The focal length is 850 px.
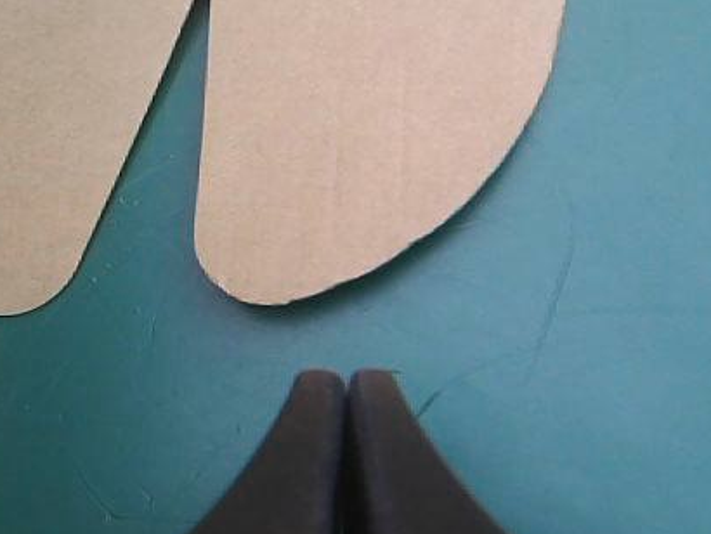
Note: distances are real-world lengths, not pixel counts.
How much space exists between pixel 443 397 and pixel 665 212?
2.77 inches

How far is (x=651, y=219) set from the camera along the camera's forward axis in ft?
0.689

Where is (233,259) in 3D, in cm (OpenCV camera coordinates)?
(-3.0, -0.2, 20.9)

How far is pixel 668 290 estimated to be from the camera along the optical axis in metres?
0.206

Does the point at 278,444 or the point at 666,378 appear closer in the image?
the point at 278,444

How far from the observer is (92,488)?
0.664 ft

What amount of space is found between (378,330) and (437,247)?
0.025 m

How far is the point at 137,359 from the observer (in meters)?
0.207

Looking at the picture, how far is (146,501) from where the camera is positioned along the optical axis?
0.658 feet

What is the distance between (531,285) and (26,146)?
0.131 m

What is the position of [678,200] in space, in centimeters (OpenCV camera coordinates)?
(7.9, -1.6, 21.1)

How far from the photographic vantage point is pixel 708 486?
19.7cm

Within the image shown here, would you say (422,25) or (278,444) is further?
(422,25)

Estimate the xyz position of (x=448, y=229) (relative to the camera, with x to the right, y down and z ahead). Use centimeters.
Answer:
(2.3, -0.9, 21.2)

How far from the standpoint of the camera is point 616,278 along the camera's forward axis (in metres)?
0.207

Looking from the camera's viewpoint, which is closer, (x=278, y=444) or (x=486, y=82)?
(x=278, y=444)

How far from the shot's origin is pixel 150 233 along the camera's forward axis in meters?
0.214

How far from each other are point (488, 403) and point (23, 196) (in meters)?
0.125

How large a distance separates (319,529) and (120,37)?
174 millimetres

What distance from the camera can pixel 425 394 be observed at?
0.204m

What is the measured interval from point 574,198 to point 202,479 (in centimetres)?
11.1
